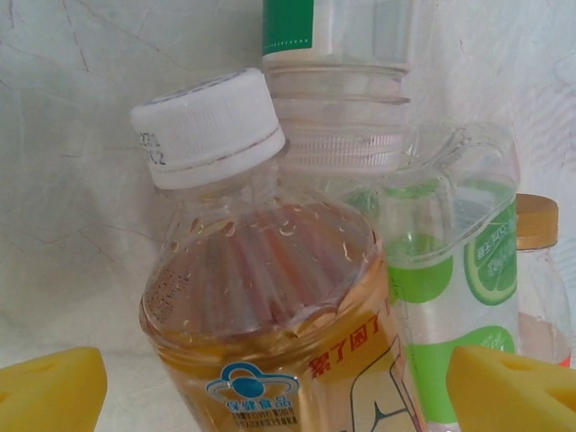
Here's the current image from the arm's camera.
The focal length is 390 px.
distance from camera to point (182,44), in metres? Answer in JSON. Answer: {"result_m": 0.108}
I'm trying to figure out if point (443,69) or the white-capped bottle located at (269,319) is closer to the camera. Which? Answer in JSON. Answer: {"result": "white-capped bottle located at (269,319)"}
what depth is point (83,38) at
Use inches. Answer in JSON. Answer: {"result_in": 3.7}
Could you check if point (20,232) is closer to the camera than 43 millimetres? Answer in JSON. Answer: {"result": false}
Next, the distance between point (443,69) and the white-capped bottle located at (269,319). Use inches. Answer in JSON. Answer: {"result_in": 6.0}
